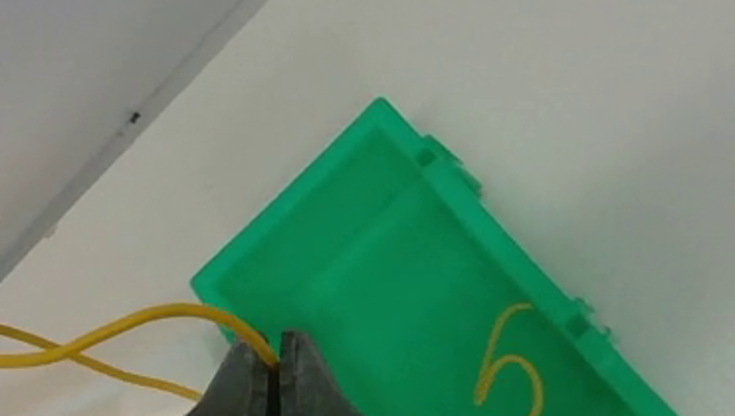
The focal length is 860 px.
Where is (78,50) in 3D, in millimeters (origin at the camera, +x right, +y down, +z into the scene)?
(-163, -88, 463)

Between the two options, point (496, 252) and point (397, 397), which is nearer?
point (496, 252)

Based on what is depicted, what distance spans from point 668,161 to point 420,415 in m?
0.161

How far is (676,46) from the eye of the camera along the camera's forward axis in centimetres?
40.4

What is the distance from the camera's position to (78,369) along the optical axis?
48.6 centimetres

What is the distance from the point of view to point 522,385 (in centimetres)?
39.4

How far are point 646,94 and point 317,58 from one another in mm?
170

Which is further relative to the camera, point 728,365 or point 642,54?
point 642,54

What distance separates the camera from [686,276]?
1.255 feet

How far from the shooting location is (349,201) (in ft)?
1.296

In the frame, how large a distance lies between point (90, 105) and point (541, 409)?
30.7 cm

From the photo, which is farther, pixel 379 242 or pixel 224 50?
pixel 224 50

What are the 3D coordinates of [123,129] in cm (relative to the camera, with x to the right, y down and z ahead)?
(-15.5, -5.0, 52.4)

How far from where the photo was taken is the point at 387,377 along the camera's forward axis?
414 mm

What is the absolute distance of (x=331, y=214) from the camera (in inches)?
15.56

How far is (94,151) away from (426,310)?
0.245 m

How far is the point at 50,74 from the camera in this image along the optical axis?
463 millimetres

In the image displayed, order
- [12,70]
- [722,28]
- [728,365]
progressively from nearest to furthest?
[728,365] < [722,28] < [12,70]

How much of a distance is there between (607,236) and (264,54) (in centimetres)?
21.3

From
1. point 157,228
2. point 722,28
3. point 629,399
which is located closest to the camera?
point 629,399

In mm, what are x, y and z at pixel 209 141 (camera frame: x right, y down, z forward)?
(-94, -39, 486)

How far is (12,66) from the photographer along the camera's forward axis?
44.1cm

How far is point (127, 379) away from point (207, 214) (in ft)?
0.341
